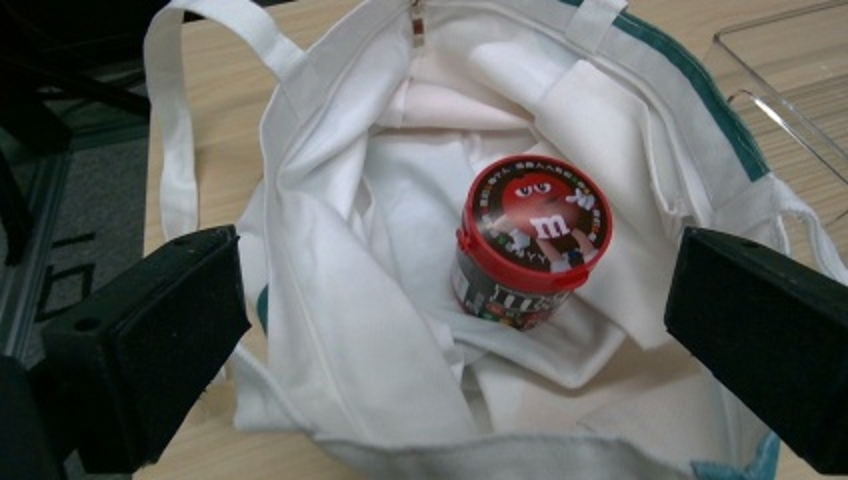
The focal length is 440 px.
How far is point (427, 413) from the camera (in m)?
0.169
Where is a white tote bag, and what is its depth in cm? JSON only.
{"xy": [431, 395], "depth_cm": 17.4}
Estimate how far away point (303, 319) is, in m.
0.191
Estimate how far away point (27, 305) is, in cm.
95.1
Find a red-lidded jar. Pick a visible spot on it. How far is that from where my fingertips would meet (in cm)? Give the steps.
Where the fingertips would meet: at (462, 248), depth ≈ 11.2 cm
Red-lidded jar: at (535, 235), depth ≈ 18.2 cm
Ahead = object depth - fingertip depth = 18.2 - 11.2 = 7.0 cm
Right of the fingertips ≈ 3.6 cm
Down from the fingertips ≈ -0.4 cm
Straight-line distance = √(ahead² + right² + down²) = √(7.0² + 3.6² + (-0.4)²) = 7.9 cm
